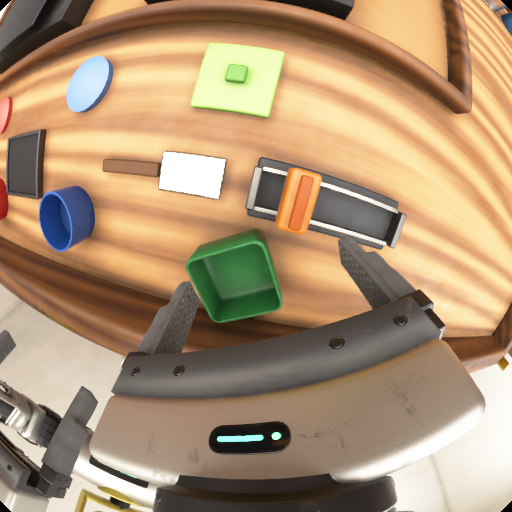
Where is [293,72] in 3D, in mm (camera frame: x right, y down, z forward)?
(38, -186, 157)

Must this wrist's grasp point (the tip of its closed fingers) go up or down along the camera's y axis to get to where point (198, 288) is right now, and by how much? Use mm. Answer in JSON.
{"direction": "down", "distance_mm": 21}

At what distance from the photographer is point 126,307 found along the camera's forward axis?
0.22 meters

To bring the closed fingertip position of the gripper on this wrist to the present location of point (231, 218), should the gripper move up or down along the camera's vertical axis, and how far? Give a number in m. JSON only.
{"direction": "up", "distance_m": 0.052}

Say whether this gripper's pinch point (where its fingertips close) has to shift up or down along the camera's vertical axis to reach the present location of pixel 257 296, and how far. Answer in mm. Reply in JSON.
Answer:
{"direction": "down", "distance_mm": 35}

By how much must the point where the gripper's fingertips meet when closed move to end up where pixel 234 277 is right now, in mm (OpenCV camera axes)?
(-31, 13, 96)

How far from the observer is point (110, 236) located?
0.769 feet

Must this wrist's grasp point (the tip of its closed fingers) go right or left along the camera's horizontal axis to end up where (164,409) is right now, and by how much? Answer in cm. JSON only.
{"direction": "left", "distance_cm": 3.2}

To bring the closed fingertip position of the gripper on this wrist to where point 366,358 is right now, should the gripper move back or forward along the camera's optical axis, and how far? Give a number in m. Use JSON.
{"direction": "back", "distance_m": 0.107}

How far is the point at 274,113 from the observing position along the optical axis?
0.18 meters

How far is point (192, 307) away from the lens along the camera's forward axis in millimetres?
145

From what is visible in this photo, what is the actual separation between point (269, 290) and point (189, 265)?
0.10 meters

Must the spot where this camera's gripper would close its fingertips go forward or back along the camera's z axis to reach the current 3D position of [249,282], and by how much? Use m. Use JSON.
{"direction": "forward", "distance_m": 0.098}

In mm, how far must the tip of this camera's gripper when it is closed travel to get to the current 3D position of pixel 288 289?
113

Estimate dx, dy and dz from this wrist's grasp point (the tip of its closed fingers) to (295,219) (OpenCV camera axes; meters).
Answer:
(0.024, -0.040, 0.009)

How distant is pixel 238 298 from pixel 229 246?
8.7 cm

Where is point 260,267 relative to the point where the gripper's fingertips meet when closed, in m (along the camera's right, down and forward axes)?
(-0.001, 0.001, 0.089)

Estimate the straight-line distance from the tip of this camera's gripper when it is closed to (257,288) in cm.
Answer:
10.4

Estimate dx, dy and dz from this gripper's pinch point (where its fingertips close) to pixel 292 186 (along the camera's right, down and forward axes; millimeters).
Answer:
(22, -65, 4)

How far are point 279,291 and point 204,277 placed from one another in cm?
8.4
